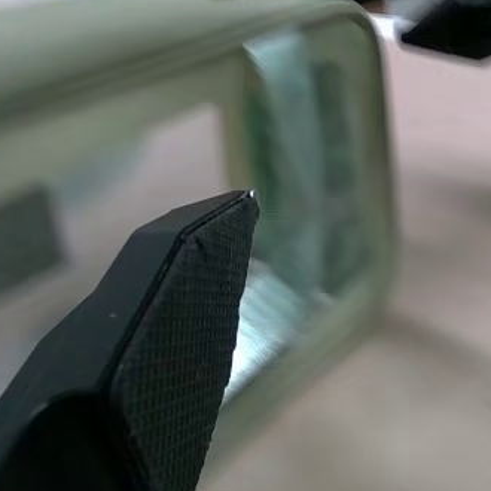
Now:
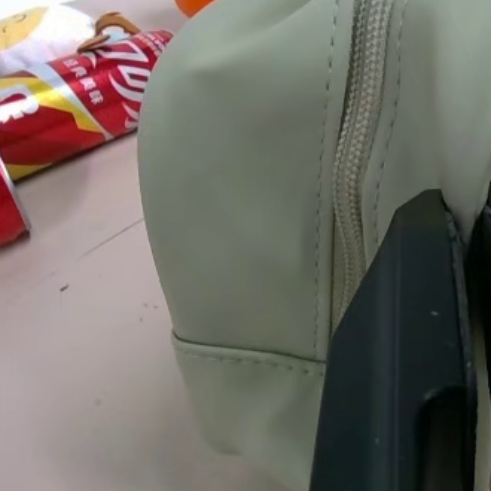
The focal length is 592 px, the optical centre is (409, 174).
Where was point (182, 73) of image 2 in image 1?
out of view
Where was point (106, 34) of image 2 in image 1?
out of view
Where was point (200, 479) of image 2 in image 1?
out of view
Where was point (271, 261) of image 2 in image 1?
out of view
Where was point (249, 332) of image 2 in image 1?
out of view
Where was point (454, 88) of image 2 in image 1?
out of view
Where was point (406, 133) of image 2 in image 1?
out of view
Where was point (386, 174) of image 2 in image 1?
out of view
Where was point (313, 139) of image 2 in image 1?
out of view
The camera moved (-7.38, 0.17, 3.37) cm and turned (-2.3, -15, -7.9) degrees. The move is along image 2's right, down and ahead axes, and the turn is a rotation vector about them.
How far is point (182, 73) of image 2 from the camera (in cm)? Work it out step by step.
Same point in image 1: out of view, so can't triangulate
Depth ≈ 11.5 cm
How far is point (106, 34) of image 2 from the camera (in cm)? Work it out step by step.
Same point in image 1: out of view, so can't triangulate
Depth ≈ 36.0 cm
